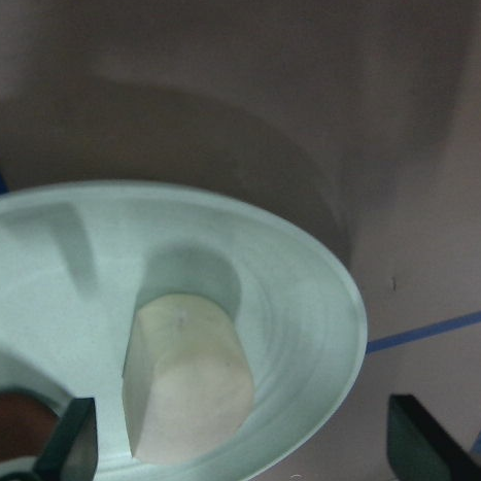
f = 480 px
**What's the left-right separation from the fingertips to the plate at column 19, row 288? In millimeters, please.**
72mm to the left

**wrist cam says up or down from the tool axis for the plate at column 19, row 288?**
Up

